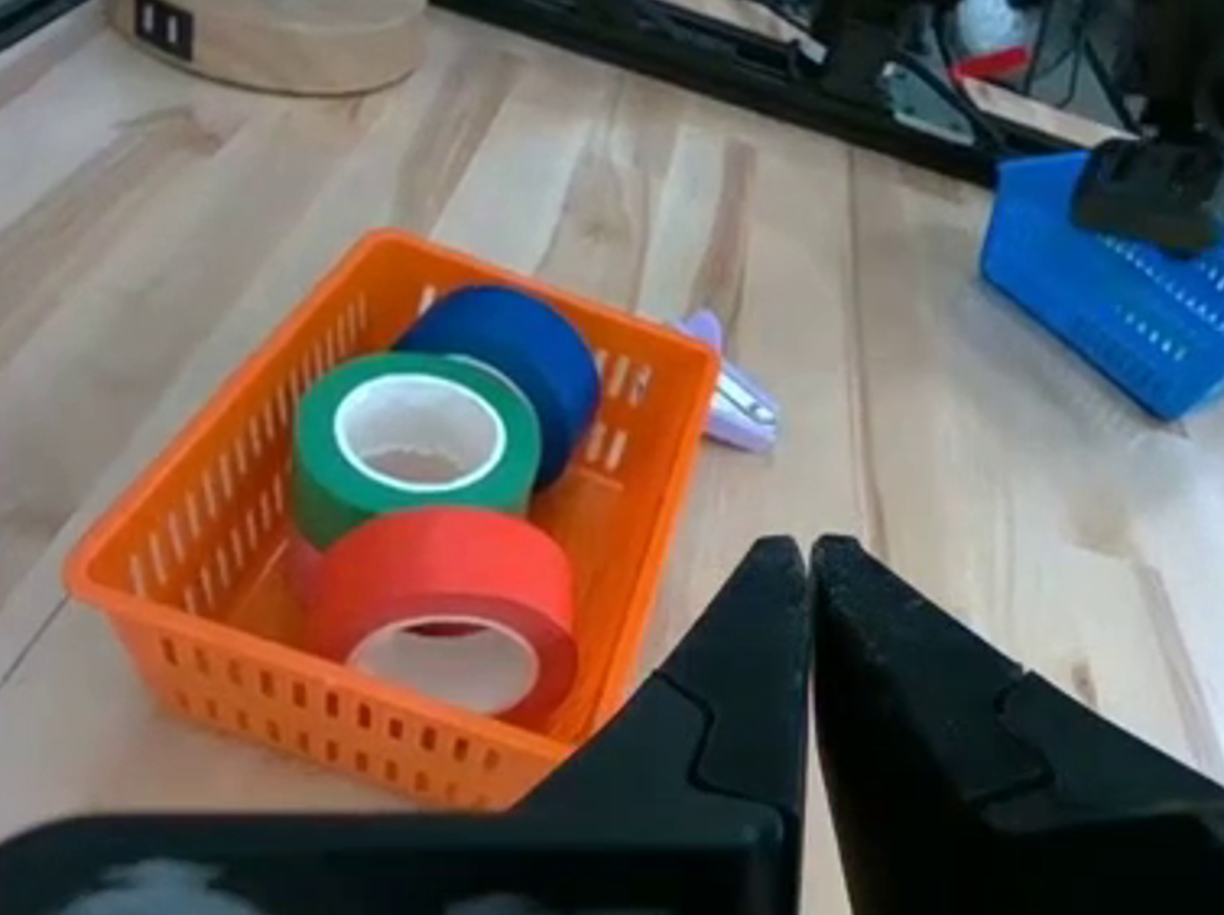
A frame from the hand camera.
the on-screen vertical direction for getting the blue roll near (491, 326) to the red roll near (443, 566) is down
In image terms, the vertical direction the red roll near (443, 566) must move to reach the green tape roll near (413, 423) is up.
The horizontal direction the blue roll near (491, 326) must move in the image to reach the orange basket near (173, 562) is left.
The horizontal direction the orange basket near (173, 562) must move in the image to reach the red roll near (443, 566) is right.
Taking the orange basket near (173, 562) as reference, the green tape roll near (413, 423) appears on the right side in the photo.
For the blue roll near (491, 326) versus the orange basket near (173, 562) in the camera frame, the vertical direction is up.
